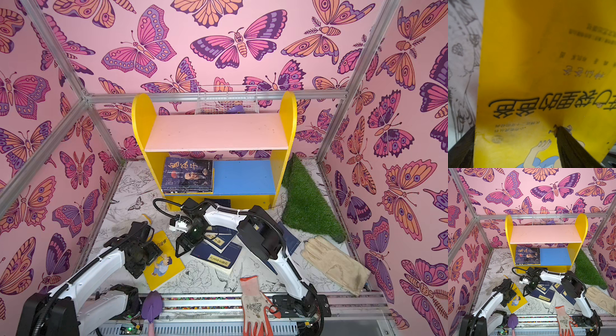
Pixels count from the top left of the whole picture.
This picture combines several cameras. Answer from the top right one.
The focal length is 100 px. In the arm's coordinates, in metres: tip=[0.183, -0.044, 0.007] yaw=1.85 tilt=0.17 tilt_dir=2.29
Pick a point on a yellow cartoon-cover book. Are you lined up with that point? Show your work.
Yellow cartoon-cover book: pixel (535, 47)
Where the gripper would land: (518, 132)
Gap right in the picture ≈ 0.011 m
Gap up in the picture ≈ 0.073 m
Picture right, in the arm's axes = (cos(yaw), sin(yaw)) = (cos(1.85), sin(1.85)) = (-0.276, 0.961)
Picture up, in the arm's axes = (-sin(yaw), cos(yaw)) = (-0.961, -0.276)
Move = gap right * picture right + gap up * picture up = 0.011 * (-0.276, 0.961) + 0.073 * (-0.961, -0.276) = (-0.073, -0.010) m
Goal = tip + move = (0.183, -0.044) + (-0.073, -0.010) = (0.110, -0.054) m
Length of the move = sqrt((-0.073)^2 + (-0.010)^2) = 0.074 m
Lined up (within 0.02 m)? 0.074 >= 0.02, so no
